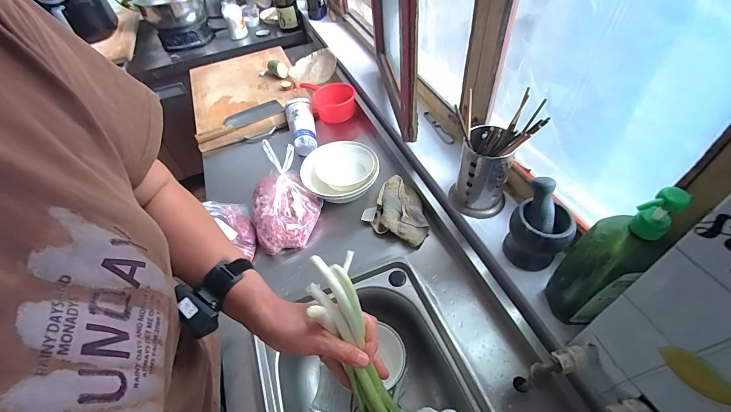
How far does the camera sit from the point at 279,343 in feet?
1.398

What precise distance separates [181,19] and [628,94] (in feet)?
5.873

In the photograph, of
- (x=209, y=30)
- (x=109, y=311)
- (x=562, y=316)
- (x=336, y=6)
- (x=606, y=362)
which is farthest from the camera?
(x=209, y=30)

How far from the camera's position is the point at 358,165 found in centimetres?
92.5

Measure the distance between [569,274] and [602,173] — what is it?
199 millimetres

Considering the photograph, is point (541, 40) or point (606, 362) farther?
point (541, 40)

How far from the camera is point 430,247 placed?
79.3 centimetres

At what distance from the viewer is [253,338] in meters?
0.658

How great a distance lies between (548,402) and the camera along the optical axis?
54.8 centimetres

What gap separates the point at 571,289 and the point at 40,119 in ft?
2.190

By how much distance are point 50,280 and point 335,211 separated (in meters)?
0.667

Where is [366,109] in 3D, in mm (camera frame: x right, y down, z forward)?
(2, -311, 1084)

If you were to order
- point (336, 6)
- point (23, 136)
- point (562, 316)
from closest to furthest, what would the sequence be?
point (23, 136) < point (562, 316) < point (336, 6)

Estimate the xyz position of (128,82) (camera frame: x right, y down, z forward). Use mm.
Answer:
(-272, -142, 385)

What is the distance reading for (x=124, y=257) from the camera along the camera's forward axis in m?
0.291

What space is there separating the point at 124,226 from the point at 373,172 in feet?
1.993

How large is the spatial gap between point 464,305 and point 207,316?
1.582 ft

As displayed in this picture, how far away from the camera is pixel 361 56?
1.297 m

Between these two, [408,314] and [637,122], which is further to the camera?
[408,314]

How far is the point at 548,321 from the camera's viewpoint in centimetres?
58.5

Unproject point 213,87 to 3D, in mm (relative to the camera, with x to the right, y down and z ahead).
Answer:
(-608, -473, 1341)

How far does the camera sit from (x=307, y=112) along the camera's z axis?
1.102m

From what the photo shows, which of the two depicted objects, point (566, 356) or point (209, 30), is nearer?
point (566, 356)
